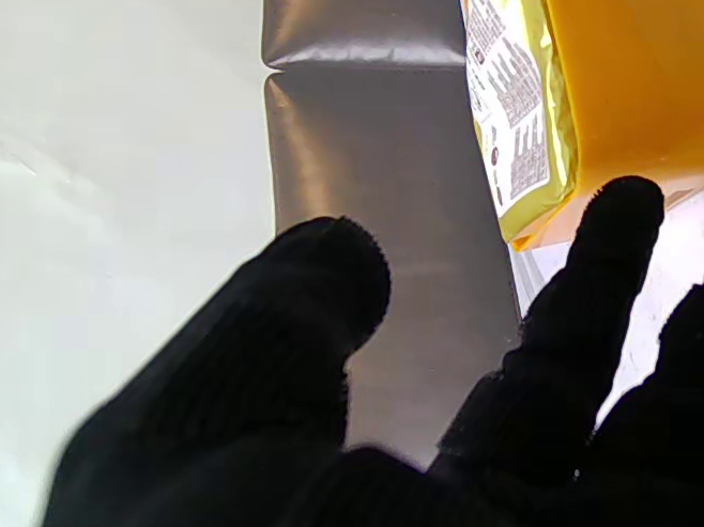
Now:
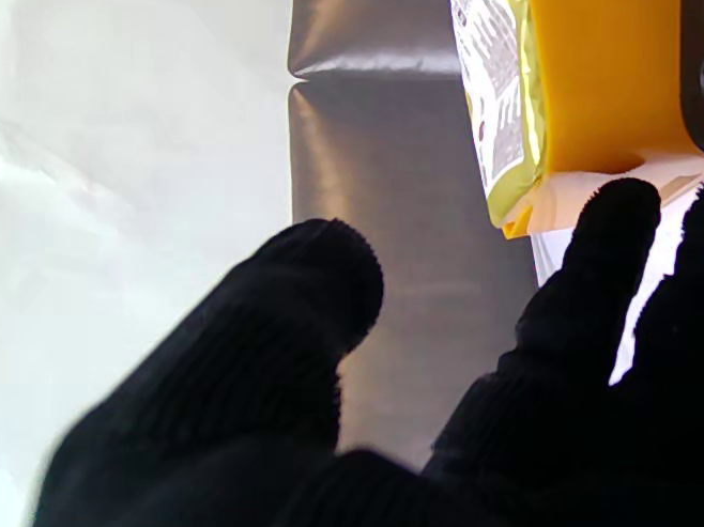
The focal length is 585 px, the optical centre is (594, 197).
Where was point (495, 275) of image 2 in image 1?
[478, 256]
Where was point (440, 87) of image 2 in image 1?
[413, 77]
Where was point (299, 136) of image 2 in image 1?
[276, 126]
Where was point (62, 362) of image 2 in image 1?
[57, 351]
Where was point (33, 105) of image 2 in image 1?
[6, 98]
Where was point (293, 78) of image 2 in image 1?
[268, 69]
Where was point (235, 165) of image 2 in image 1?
[216, 155]
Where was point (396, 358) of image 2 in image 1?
[382, 336]
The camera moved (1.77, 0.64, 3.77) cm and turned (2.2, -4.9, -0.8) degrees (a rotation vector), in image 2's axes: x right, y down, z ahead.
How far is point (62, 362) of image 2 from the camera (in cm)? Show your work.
Same point in image 1: (57, 351)
Lens distortion: too large to triangulate
Estimated depth ≈ 37.8 cm
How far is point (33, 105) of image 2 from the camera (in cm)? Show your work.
Same point in image 1: (6, 98)
Lens distortion: too large to triangulate
Estimated depth ≈ 42.1 cm
